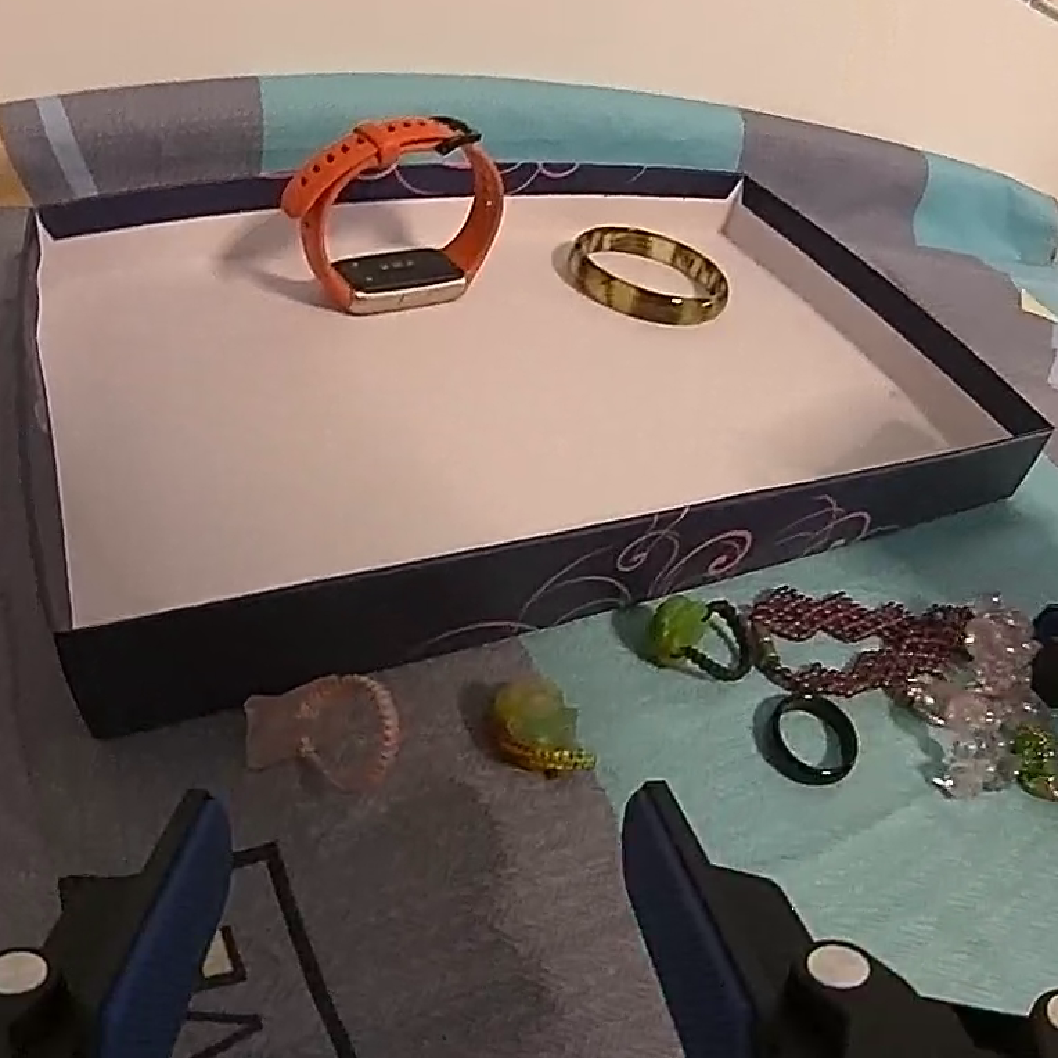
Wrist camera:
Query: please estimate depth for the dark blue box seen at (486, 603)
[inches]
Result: 6.6 in
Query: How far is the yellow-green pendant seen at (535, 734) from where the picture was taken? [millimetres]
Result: 156 mm
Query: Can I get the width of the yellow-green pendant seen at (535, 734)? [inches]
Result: 0.7 in
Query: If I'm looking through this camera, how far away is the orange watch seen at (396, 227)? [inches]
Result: 11.4 in
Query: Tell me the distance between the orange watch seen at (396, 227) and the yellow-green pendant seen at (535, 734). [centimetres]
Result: 21.0 cm
